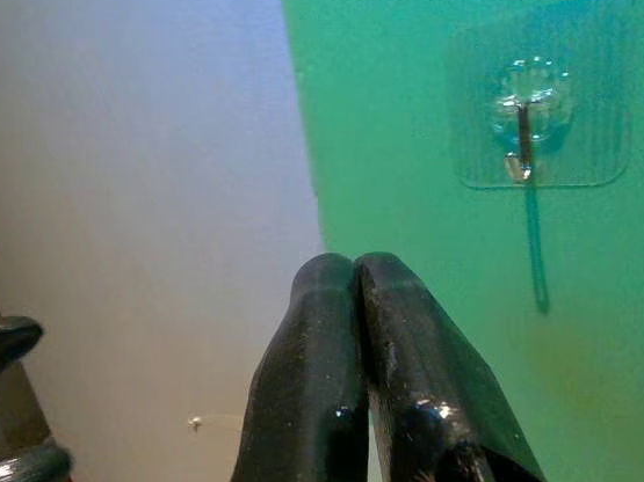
Estimate how far from the lens the point at (x=642, y=264) is. (Unit: cm) Just the number.

14.4

what is distance of the point at (x=537, y=86) to the camera
(Unit: cm) Just the number.

14.7

Find the distance between the point at (x=207, y=87) and the camera. (Unit: cm) Just the number.

25.4

Give me the depth of the point at (x=607, y=140). (Unit: cm) Just the number.

14.0

Distance of the point at (x=284, y=81) from the lens (cm)? Just the number.

21.5

Please tell me the depth of the point at (x=232, y=228) as seen from the camera. (Unit: cm) Just the number.

28.0

What's the depth to the point at (x=576, y=228) (cm)? Just the number.

15.2

